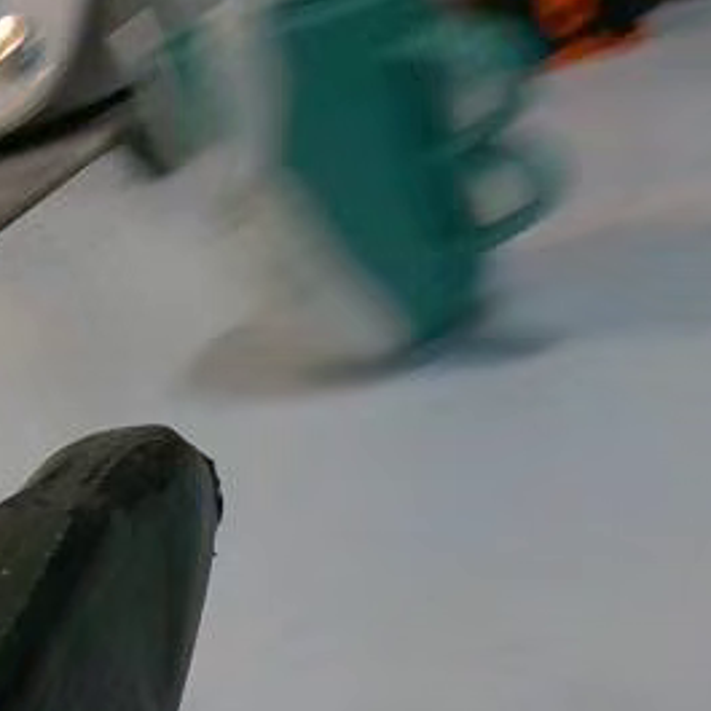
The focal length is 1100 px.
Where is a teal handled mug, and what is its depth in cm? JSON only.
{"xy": [368, 103], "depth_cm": 26.4}
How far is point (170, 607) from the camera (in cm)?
9.0
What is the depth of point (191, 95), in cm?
27.1
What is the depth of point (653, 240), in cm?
34.6
